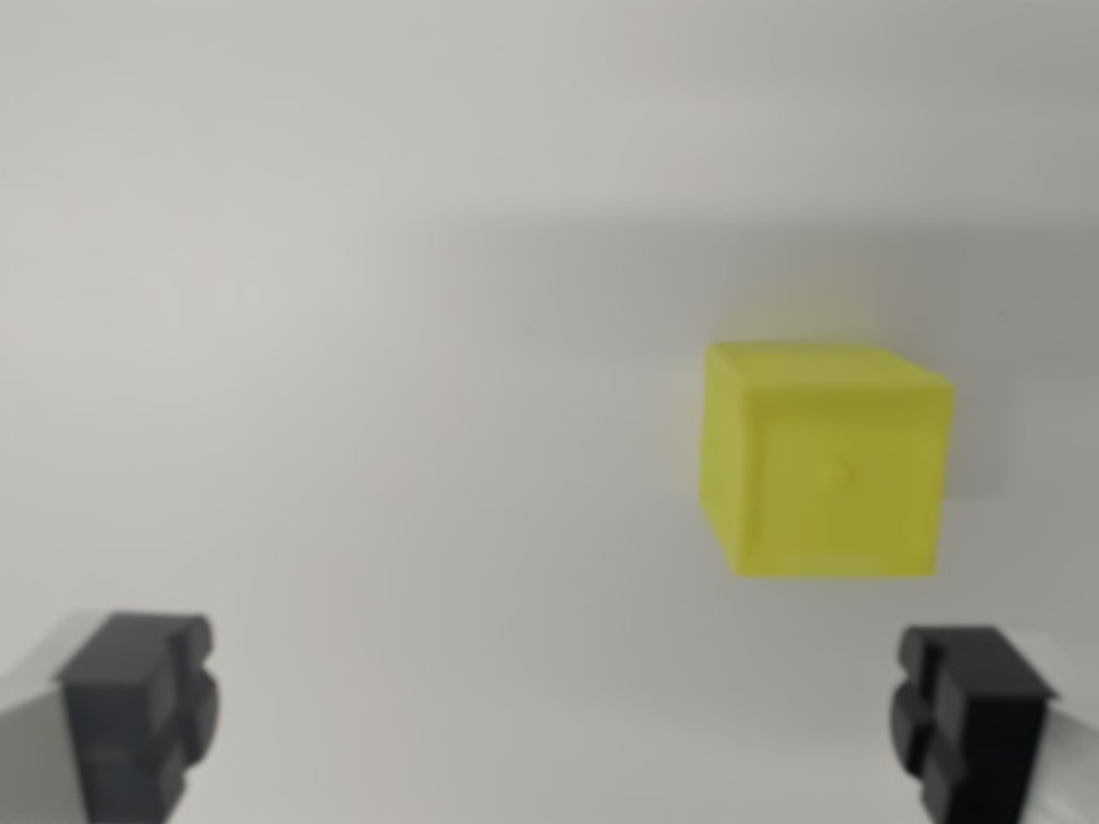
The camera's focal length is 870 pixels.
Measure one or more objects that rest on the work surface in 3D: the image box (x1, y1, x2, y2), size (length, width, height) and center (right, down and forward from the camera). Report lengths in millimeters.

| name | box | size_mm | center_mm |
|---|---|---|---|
| yellow cube | [701, 343, 953, 577] | [57, 55, 52] | [75, 11, 251] |

